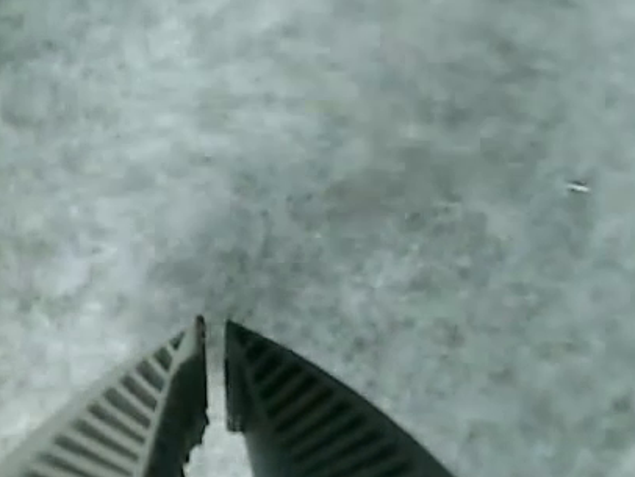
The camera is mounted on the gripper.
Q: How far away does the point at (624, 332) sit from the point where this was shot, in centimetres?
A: 13.5 centimetres
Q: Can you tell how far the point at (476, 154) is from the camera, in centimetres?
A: 12.6 centimetres
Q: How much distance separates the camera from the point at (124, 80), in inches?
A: 4.5 inches
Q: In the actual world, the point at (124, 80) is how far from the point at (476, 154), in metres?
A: 0.062 metres
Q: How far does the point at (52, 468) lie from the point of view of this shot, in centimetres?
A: 8.5 centimetres
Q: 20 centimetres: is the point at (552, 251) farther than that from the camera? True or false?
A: False
